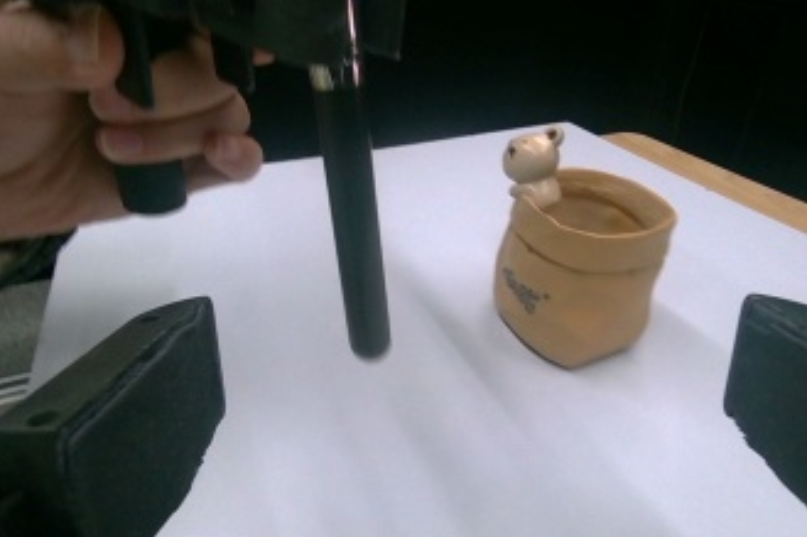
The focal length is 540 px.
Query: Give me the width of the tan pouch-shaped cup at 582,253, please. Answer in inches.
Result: About 2.9 inches.
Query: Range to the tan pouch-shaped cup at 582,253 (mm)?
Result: Maybe 233 millimeters.
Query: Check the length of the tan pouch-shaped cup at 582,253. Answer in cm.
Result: My estimate is 10.4 centimeters.
